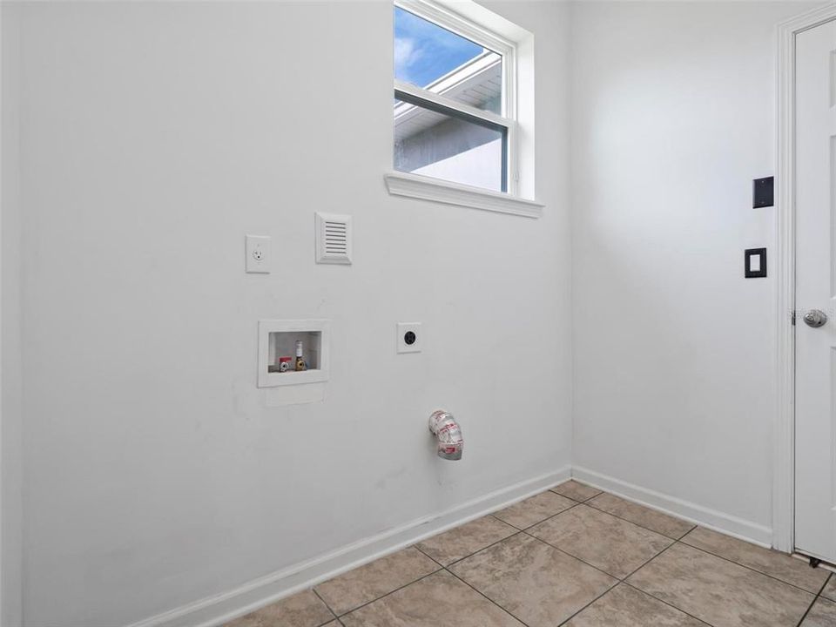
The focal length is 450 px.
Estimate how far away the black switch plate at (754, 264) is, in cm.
175.5
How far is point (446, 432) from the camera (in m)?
1.717
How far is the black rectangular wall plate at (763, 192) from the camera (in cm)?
172.5
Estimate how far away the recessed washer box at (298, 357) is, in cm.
148.5
